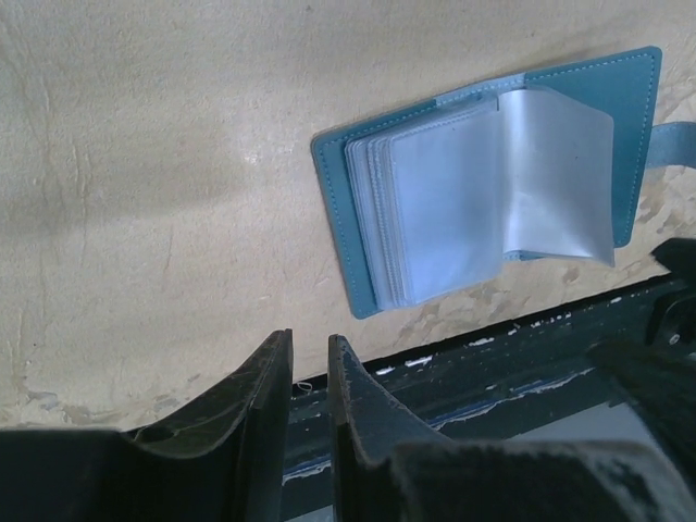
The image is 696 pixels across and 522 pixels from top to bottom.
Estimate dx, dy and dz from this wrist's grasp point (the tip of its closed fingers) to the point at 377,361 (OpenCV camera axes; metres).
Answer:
(0.030, 0.035, 0.132)

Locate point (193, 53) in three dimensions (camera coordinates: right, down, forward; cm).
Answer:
(-5.5, -7.3, 16.3)

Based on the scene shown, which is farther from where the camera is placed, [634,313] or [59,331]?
[634,313]

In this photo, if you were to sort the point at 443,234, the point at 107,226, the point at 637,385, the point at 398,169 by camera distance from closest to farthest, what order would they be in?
1. the point at 637,385
2. the point at 107,226
3. the point at 398,169
4. the point at 443,234

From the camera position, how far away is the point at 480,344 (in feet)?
0.993

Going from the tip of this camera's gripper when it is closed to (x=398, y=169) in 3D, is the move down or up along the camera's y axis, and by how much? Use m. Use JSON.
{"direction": "up", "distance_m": 0.065}

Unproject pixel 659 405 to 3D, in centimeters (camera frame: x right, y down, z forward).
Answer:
(10.1, 4.7, 15.3)

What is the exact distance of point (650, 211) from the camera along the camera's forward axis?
30.7 centimetres

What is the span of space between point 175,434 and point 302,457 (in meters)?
0.243

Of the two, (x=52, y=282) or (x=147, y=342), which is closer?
(x=52, y=282)

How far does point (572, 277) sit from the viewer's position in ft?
1.021

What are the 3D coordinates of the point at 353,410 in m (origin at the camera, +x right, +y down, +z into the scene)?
(0.001, 0.027, 0.084)

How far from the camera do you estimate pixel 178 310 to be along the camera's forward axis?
211 millimetres

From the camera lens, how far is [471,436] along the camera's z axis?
0.346m

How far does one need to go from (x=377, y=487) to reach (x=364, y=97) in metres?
0.177

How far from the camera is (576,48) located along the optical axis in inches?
8.76

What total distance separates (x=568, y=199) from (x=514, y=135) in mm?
45

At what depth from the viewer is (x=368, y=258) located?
228 mm

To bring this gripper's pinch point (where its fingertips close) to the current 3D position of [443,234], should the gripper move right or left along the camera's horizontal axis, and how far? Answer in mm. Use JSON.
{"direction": "right", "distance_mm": 58}

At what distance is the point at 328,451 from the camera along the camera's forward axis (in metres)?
0.297

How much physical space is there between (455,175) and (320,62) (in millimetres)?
76

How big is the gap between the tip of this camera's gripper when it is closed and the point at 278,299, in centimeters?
8.5

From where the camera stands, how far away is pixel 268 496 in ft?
0.293

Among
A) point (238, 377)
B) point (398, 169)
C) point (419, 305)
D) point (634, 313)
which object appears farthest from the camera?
point (634, 313)

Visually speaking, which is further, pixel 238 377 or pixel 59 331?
pixel 59 331

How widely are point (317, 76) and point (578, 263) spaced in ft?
0.707

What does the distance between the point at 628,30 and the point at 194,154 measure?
21.3 cm
